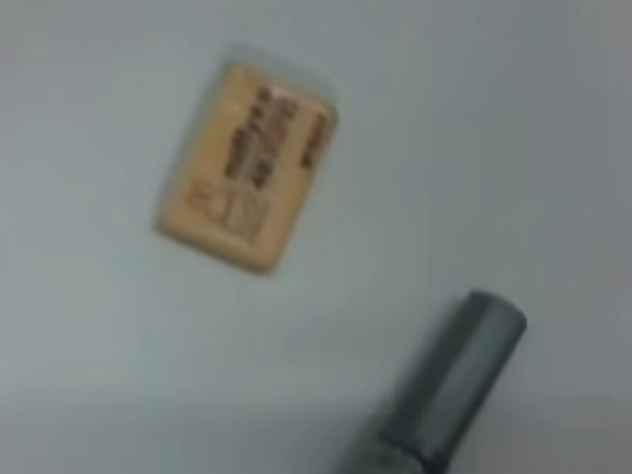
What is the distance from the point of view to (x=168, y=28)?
0.705 feet

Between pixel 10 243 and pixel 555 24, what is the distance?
11.3 cm

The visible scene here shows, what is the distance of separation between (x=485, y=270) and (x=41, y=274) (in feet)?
0.265

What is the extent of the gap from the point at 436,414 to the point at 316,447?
0.073 ft

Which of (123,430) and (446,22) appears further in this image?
(446,22)

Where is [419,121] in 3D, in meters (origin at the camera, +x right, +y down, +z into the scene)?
(0.019, -0.022, 0.223)

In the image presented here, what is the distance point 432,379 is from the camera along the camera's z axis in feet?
0.668

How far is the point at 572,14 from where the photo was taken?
23.5 cm

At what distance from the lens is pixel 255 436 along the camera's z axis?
8.04 inches

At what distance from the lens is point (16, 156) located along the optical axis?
0.668 feet

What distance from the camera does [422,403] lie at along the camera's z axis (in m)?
0.202

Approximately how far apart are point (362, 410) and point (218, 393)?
0.086 ft

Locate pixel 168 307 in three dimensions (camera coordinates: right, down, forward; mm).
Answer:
(-26, 12, 205)

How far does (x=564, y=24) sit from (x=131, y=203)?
3.65 inches

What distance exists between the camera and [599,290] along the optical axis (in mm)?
225

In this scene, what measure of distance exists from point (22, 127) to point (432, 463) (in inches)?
3.60

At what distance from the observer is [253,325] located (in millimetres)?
208

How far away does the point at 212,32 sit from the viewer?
21.7 centimetres

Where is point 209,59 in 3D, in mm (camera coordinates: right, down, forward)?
(-20, -33, 215)
